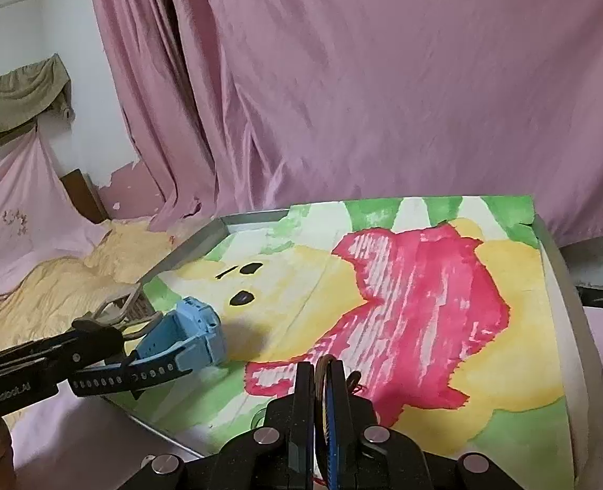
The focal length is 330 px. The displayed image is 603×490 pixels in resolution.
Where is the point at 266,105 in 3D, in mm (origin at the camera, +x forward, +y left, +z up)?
(915, 107, 422)

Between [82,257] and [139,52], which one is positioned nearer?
[139,52]

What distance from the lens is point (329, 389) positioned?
99mm

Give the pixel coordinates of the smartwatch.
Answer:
(195,339)

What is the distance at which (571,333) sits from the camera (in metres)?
0.128

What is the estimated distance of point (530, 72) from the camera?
592 millimetres

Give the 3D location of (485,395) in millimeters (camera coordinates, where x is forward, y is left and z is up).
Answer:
(136, -96, -76)

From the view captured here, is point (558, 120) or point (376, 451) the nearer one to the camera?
point (376, 451)

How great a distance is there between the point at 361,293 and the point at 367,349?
0.200 feet

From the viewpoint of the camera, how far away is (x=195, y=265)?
1.133 ft

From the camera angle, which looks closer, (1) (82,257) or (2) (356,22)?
(2) (356,22)

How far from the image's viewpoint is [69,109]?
1844mm

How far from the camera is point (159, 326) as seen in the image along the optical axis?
0.208 m

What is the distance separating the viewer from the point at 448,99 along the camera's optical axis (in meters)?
0.735

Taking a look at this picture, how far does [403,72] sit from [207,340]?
2.762ft

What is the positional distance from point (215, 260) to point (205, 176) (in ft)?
3.926

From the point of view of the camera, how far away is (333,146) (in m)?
0.900

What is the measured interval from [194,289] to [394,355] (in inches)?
8.17
